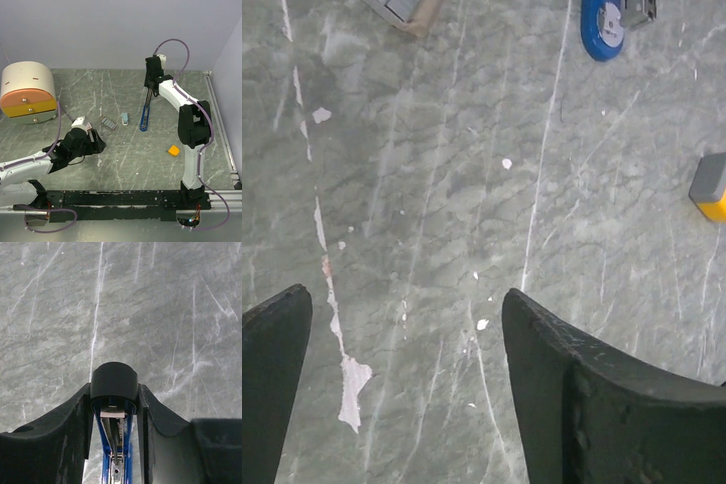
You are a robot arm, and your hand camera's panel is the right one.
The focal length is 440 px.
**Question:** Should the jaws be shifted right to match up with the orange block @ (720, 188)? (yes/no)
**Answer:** Yes.

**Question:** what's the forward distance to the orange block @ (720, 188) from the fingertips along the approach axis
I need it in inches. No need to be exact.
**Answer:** About 7 in.

